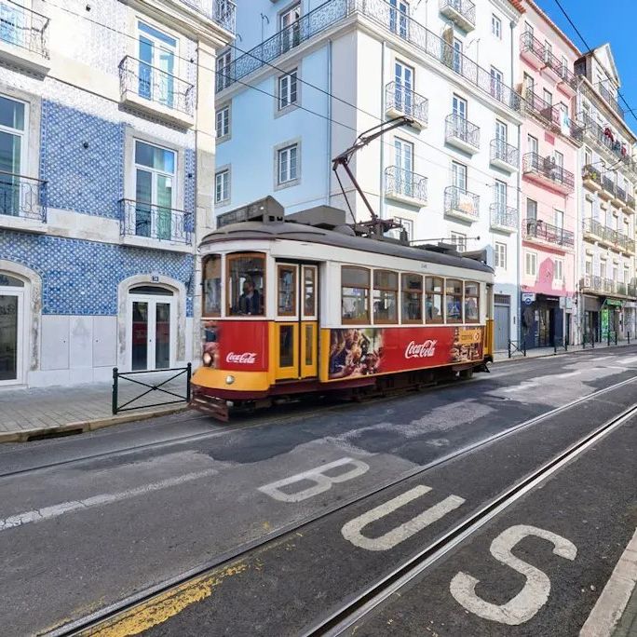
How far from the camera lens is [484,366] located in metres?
13.3

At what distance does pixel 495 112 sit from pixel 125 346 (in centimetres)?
2205

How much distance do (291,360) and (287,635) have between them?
211 inches

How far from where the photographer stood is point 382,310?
923 cm

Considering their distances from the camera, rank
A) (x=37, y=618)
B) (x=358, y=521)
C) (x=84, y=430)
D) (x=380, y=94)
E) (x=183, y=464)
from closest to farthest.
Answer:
(x=37, y=618)
(x=358, y=521)
(x=183, y=464)
(x=84, y=430)
(x=380, y=94)

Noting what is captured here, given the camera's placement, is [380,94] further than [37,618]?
Yes

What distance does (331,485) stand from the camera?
191 inches

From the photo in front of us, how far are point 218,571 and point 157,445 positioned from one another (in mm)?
3505

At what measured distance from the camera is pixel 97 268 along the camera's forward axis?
11594 millimetres

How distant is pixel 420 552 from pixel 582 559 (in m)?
1.23

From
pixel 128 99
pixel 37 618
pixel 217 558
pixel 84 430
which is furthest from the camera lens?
pixel 128 99

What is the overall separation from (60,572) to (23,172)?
33.8 feet

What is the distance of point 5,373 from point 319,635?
34.9ft

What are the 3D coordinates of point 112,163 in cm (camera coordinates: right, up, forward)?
(-542, 407, 1188)

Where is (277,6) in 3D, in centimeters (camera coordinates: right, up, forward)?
(-186, 1397, 2027)

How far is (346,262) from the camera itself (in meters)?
8.40

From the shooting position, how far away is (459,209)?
2117 cm

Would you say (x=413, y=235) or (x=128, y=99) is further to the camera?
(x=413, y=235)

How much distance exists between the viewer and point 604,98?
36.2 metres

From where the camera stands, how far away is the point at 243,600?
9.55 ft

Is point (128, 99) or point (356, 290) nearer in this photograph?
point (356, 290)

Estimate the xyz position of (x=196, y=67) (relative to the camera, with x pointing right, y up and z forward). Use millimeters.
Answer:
(-3675, 7533, 13562)

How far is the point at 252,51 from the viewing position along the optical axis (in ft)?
70.4
